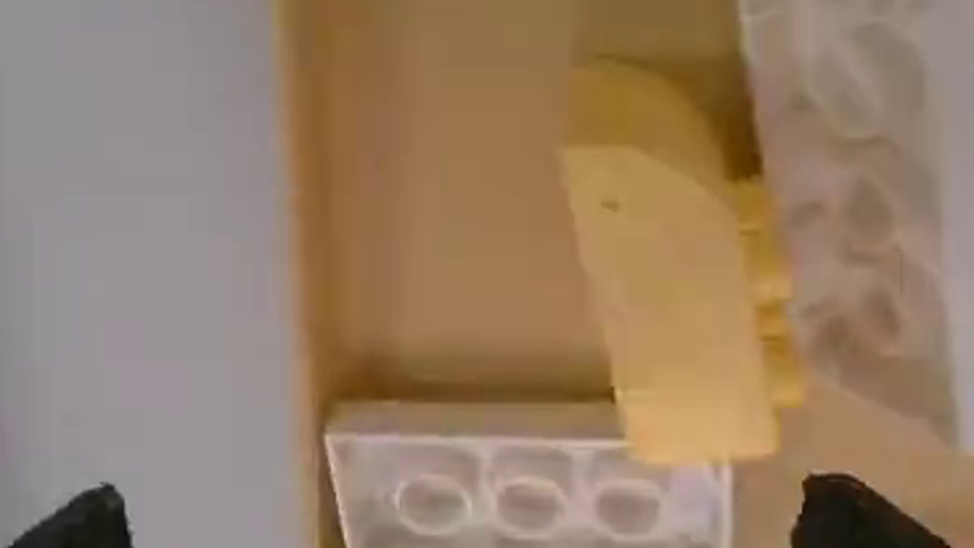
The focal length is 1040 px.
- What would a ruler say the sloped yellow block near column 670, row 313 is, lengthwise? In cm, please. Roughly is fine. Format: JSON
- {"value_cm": 6}
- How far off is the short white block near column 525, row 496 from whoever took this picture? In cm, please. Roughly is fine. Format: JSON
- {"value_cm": 17}
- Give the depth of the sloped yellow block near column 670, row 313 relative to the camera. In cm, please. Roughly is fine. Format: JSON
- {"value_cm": 13}
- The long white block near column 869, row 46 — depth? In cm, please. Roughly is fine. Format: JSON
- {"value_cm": 13}
